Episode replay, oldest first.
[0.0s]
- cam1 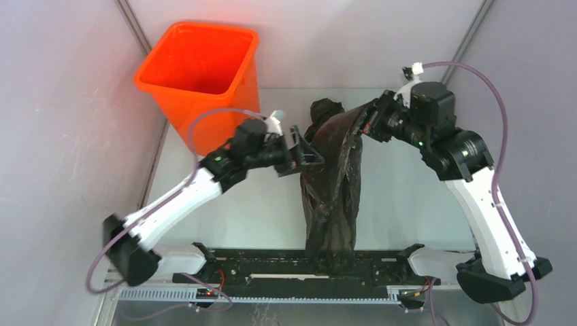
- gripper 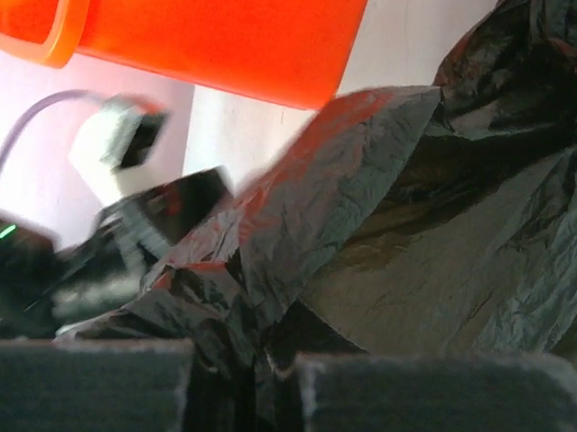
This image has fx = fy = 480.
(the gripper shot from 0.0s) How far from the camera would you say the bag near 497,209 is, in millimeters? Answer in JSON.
{"value_mm": 331}
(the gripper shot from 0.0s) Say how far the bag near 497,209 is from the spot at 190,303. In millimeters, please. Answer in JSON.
{"value_mm": 287}
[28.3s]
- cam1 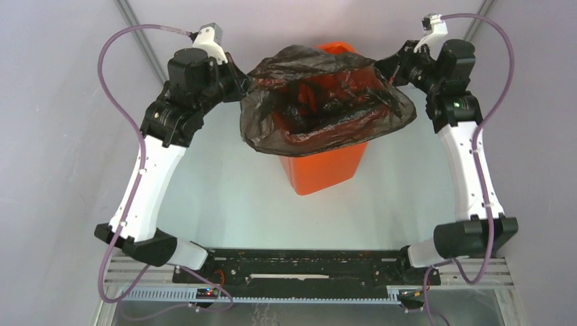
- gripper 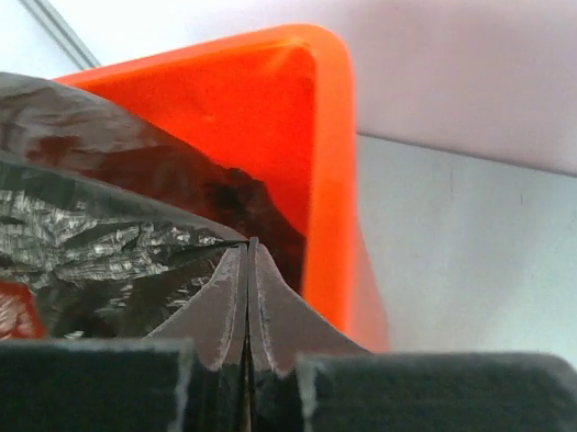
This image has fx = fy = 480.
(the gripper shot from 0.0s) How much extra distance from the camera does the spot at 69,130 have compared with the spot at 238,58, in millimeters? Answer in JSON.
{"value_mm": 264}
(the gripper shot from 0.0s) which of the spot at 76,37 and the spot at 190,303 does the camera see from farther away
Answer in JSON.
{"value": "spot at 76,37"}
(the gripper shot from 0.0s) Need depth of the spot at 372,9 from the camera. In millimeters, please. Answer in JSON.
{"value_mm": 619}
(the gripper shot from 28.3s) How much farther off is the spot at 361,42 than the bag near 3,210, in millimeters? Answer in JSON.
{"value_mm": 394}
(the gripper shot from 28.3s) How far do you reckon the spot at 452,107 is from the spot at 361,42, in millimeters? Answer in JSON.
{"value_mm": 135}
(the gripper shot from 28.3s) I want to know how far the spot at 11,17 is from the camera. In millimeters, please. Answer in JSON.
{"value_mm": 782}
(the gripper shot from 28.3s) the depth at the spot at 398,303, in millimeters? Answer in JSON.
{"value_mm": 574}
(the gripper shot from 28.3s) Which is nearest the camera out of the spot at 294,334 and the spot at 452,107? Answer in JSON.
{"value": "spot at 294,334"}
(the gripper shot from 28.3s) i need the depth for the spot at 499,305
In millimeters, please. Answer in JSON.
{"value_mm": 540}
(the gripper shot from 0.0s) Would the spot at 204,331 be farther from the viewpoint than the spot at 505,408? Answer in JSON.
{"value": true}
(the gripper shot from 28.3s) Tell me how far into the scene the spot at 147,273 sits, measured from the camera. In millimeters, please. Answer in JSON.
{"value_mm": 162}
